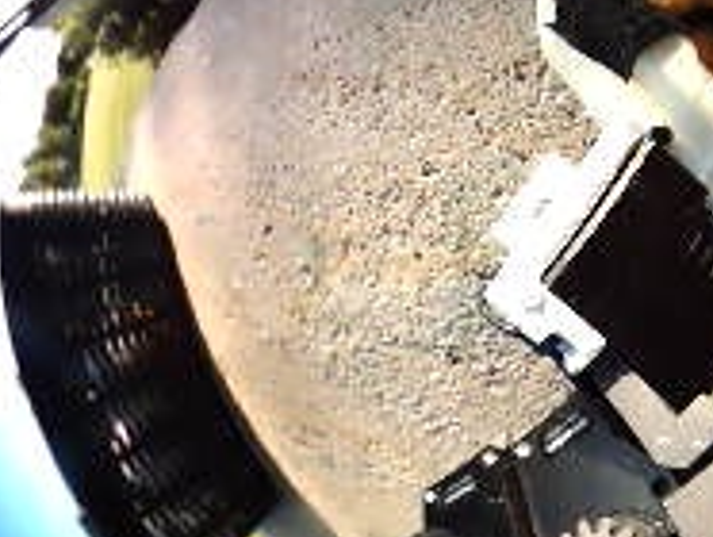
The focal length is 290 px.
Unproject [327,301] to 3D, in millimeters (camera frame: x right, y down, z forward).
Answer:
(-12, 14, 122)

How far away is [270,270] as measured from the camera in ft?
0.472

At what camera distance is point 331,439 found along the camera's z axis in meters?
0.142

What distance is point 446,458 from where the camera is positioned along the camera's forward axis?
0.332 feet

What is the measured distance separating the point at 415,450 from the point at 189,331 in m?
0.197

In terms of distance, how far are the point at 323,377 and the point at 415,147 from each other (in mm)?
107

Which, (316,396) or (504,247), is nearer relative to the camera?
(504,247)

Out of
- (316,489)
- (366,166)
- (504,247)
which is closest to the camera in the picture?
(504,247)

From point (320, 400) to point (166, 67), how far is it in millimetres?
328

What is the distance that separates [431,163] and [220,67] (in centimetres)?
16.4

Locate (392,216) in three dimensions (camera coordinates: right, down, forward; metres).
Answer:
(0.012, -0.018, 0.097)

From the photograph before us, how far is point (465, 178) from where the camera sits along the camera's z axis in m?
0.080

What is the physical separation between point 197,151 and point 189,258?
7.8 cm

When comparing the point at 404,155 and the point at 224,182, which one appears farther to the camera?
the point at 224,182

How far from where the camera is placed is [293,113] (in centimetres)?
12.0

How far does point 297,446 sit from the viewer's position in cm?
16.7

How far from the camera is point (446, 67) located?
77 mm

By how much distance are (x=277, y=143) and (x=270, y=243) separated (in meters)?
0.047

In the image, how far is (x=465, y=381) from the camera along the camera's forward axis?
0.296 ft

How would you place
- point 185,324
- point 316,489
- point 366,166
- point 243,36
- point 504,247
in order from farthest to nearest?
point 185,324, point 316,489, point 243,36, point 366,166, point 504,247

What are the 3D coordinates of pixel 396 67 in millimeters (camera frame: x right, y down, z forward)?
(12, -69, 87)

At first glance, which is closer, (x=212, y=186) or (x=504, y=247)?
(x=504, y=247)

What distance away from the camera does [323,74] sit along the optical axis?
0.106 metres
